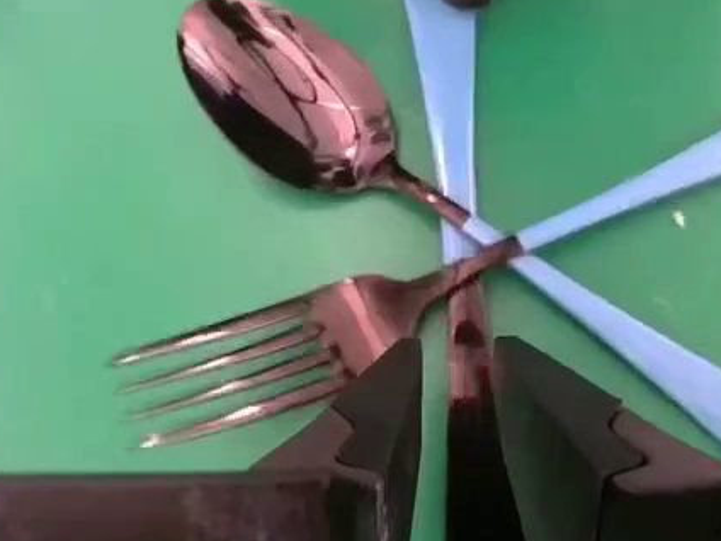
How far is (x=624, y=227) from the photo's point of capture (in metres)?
0.13

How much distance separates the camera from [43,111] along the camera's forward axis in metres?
0.18

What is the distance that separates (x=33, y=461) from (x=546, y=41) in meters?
0.17

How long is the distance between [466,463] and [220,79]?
11.2cm

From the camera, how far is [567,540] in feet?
0.23

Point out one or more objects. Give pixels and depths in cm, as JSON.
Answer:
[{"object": "dark fork", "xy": [361, 320], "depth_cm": 13.4}, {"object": "dark spoon", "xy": [284, 96], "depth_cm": 14.2}]

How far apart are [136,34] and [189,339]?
10.5 centimetres

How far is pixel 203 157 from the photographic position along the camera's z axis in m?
0.16

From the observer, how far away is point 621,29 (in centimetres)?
14.3

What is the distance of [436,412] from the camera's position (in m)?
0.12

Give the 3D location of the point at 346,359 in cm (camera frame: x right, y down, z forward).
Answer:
(-0.3, 2.1, 13.3)

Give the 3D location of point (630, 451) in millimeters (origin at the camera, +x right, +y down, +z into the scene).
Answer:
(31, 21, 59)

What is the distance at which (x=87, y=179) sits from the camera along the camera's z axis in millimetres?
169

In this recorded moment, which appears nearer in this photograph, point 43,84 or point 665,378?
point 665,378

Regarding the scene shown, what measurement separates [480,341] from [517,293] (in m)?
0.01

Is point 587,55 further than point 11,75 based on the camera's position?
No

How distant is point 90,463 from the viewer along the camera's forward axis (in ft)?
0.46
